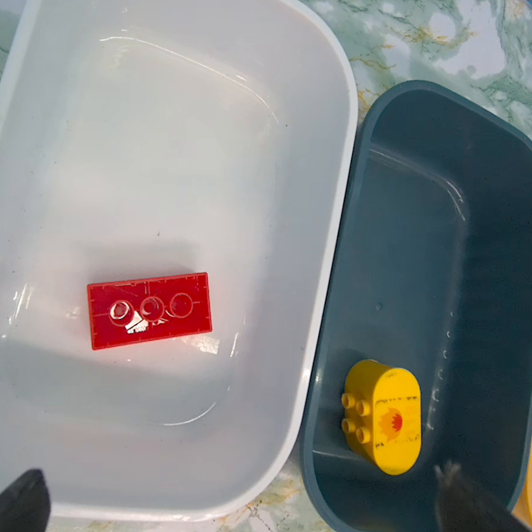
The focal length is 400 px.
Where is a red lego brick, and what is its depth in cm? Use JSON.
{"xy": [139, 310], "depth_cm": 21.3}
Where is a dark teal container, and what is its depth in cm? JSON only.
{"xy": [447, 228], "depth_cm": 31.9}
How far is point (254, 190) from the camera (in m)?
0.261
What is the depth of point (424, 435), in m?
0.299
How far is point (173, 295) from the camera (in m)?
0.220
